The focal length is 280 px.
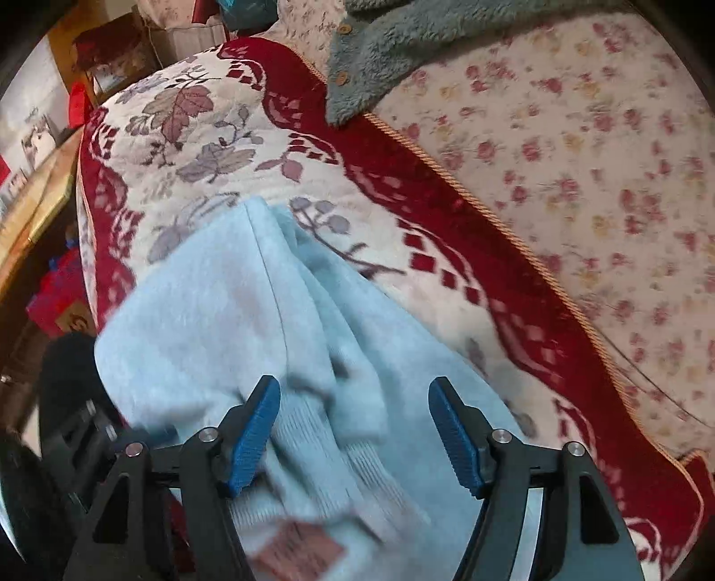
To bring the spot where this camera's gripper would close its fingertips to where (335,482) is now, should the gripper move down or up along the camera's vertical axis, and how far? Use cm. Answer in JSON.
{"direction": "down", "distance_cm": 4.8}

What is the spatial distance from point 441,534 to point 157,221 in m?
0.441

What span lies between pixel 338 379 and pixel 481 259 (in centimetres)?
24.6

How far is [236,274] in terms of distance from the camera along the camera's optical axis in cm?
16.3

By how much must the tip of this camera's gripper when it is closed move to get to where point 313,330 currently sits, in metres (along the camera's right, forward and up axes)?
(-0.023, 0.015, 0.024)

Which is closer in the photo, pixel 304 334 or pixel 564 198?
pixel 304 334

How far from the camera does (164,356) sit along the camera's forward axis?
6.08 inches

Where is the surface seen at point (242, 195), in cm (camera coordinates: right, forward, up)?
(-14.1, 30.6, 14.0)

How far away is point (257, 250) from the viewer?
6.39 inches

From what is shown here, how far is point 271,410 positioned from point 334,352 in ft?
0.209

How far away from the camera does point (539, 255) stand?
27.9 centimetres

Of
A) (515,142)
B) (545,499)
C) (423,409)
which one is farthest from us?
(515,142)

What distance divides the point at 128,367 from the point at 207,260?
0.328 ft

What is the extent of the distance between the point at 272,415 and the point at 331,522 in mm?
68

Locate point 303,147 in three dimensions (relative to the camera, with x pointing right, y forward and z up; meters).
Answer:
(-0.081, 0.378, 0.252)

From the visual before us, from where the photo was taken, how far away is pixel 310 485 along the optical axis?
109 millimetres

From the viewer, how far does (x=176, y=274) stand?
16.8 cm

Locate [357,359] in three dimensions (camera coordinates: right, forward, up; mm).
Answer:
(2, 163, -32)

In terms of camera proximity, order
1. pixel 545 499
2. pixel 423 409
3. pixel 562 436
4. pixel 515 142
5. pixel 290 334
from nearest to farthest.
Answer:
pixel 545 499 → pixel 290 334 → pixel 423 409 → pixel 562 436 → pixel 515 142

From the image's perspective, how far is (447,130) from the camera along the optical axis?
301mm

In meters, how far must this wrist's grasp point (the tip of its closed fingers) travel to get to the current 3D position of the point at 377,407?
0.031

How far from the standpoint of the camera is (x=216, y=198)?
0.303 meters

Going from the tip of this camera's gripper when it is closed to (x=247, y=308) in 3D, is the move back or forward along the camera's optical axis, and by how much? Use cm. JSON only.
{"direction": "forward", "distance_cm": 2.6}

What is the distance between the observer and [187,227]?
27.7cm

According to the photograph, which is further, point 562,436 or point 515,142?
point 515,142

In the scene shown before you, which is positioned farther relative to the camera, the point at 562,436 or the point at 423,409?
the point at 562,436

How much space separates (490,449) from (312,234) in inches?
10.32
